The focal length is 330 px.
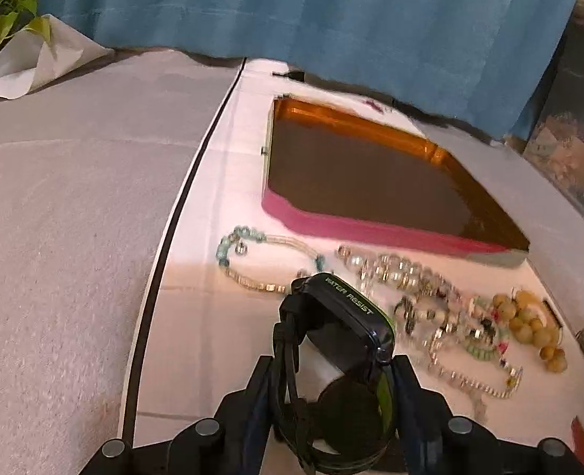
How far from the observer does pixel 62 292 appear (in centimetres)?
13.8

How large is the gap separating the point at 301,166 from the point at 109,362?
0.23 metres

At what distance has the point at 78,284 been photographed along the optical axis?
0.472 feet

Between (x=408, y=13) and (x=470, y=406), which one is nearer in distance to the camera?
(x=470, y=406)

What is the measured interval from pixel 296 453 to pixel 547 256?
35.9 centimetres

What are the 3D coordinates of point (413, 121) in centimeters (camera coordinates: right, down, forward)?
(22.1, -22.7, 56.4)

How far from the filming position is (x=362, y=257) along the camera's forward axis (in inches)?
8.02

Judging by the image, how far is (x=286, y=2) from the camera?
498 mm

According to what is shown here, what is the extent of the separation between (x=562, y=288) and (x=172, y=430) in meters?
0.36

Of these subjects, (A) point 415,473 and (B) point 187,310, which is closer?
(A) point 415,473

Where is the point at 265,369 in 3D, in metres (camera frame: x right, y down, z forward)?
(-0.010, 0.043, 0.102)

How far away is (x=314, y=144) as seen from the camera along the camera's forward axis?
1.116 ft

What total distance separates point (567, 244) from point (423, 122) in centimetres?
36.5

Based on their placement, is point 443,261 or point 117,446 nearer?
point 117,446

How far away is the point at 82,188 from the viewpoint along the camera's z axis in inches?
8.02

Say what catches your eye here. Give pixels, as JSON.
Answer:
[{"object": "worktop", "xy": [44, 291]}]

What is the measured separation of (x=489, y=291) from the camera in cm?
21.3

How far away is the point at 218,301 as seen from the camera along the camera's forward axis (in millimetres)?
157
